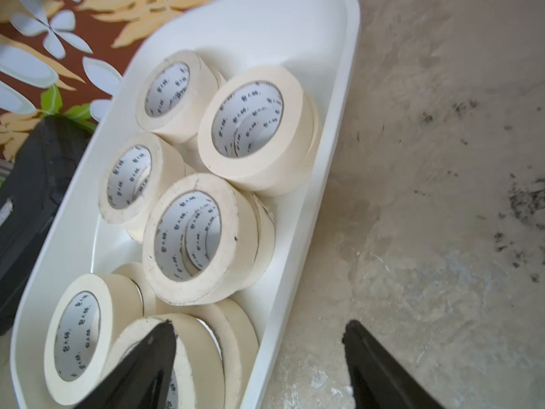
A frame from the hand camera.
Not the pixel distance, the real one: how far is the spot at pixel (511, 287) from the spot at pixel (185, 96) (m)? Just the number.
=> 0.350
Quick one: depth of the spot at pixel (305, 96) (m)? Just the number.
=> 0.210
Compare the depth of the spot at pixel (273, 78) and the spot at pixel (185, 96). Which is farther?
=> spot at pixel (185, 96)
